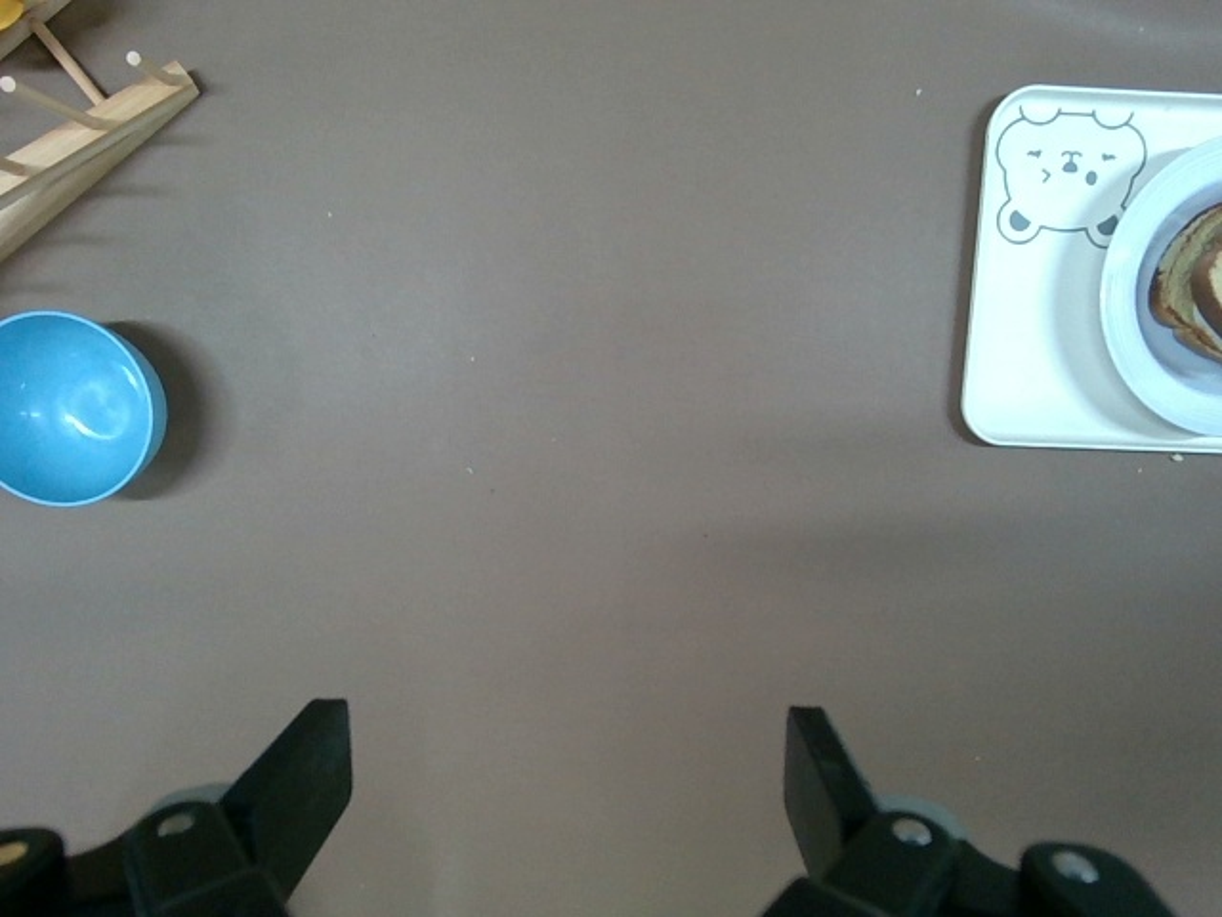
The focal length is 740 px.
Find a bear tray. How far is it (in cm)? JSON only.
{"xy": [1039, 400], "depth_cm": 57.6}
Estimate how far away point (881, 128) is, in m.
0.552
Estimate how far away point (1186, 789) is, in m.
0.623
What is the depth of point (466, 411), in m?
0.568
